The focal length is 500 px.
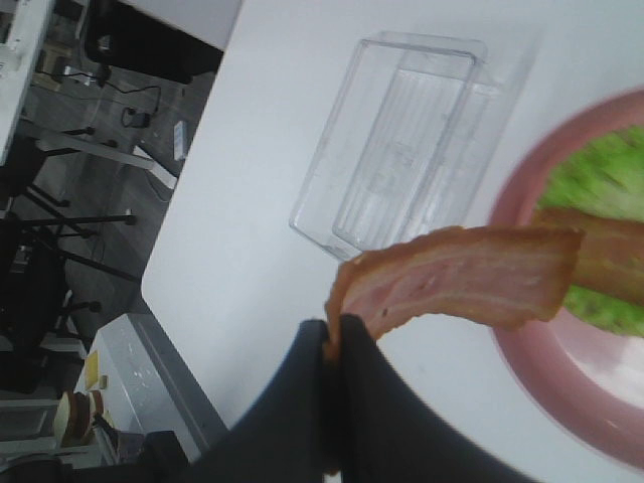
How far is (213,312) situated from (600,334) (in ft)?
1.460

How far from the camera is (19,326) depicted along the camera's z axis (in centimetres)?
230.4

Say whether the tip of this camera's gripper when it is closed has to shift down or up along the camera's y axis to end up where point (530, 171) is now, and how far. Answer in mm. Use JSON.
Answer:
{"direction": "up", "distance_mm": 66}

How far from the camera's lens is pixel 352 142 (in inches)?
19.76

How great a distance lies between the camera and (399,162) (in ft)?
1.492

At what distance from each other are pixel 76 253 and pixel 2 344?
2.698 feet

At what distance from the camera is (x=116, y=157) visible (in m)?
2.605

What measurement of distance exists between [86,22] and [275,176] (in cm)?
104.7

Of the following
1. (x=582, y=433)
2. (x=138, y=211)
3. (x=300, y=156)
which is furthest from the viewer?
(x=138, y=211)

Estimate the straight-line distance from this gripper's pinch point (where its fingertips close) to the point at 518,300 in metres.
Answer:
0.090

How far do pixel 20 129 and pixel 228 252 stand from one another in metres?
2.154

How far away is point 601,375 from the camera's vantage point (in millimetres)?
304

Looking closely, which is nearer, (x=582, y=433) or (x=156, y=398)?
(x=582, y=433)

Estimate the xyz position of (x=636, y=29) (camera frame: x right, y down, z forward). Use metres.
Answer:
(0.207, -0.128, 0.334)

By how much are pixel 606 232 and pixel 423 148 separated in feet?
0.585

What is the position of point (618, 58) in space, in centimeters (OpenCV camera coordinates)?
(19.8, -11.0, 33.9)

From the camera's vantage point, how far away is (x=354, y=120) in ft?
1.658

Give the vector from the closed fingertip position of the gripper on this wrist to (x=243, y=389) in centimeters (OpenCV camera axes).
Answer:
(-8.8, 15.3, 43.8)

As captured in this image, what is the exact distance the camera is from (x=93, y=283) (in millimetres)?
3137

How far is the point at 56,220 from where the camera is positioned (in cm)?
226.7

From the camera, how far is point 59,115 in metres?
4.001

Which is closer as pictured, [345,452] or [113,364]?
[345,452]

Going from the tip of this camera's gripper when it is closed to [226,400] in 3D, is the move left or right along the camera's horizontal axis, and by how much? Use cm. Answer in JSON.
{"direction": "left", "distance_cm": 10.9}

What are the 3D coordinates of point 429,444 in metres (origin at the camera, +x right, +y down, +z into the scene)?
(0.014, 0.029, 0.067)

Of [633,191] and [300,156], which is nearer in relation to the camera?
[633,191]

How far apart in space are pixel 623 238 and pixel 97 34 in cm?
140.0

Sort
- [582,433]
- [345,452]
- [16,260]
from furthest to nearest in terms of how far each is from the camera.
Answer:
[16,260], [582,433], [345,452]
